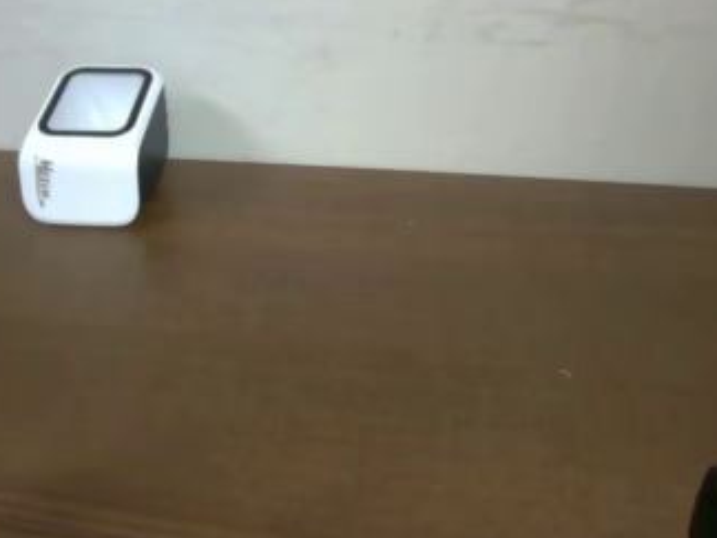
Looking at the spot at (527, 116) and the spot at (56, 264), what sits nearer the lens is the spot at (56, 264).
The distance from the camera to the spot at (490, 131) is 23.7 in.
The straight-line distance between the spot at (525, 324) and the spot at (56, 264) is 12.1 in.
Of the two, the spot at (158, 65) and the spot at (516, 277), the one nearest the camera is the spot at (516, 277).
